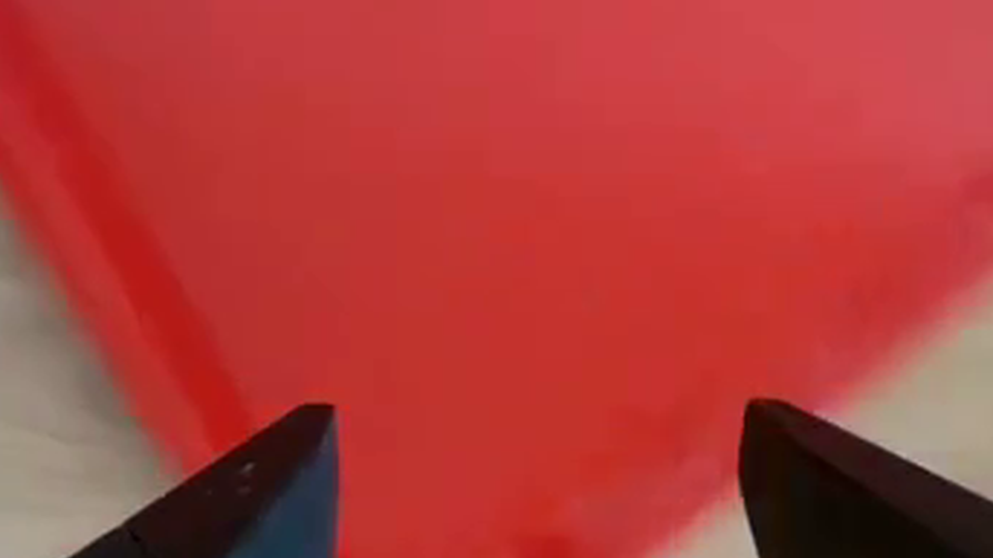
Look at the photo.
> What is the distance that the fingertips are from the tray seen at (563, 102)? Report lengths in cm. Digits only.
14.6
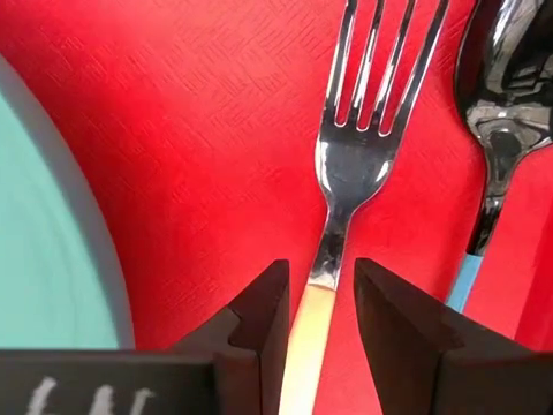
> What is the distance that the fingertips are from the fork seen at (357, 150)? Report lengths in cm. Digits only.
3.7
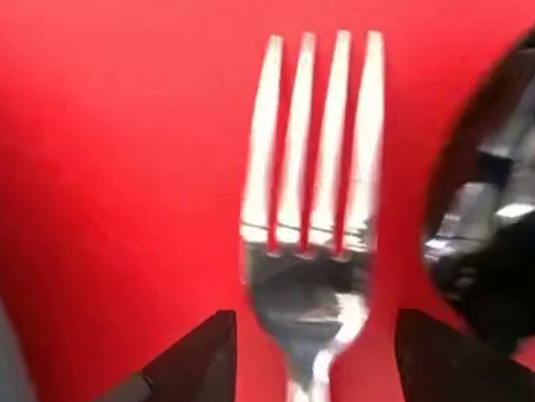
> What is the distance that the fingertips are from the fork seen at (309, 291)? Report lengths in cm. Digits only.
0.9
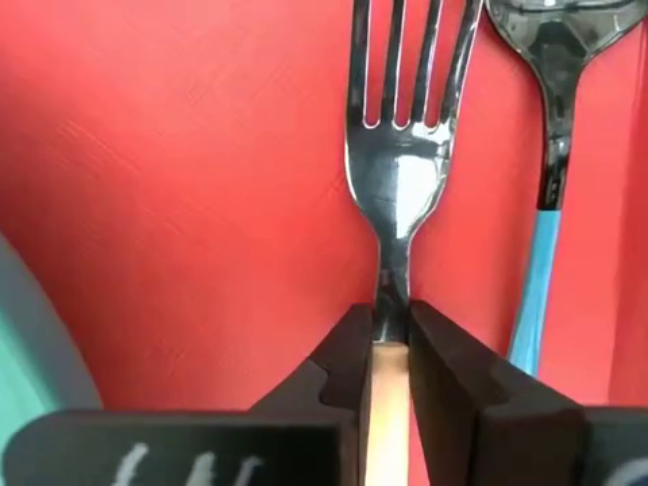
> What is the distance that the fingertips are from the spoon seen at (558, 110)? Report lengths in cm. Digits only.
6.1
